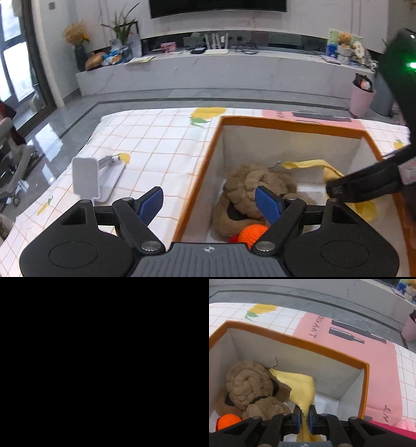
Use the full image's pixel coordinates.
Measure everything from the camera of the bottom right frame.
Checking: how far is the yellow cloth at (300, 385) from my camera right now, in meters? Maybe 0.136 m.
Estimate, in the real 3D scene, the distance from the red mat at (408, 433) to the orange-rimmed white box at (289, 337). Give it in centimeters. The distance is about 18.0 cm.
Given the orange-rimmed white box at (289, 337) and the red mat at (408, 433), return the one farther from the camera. The more distant is the orange-rimmed white box.
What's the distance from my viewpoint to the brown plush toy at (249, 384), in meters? The depth is 0.181 m.
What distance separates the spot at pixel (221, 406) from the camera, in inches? Maybe 7.2 in.
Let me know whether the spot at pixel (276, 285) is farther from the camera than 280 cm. no
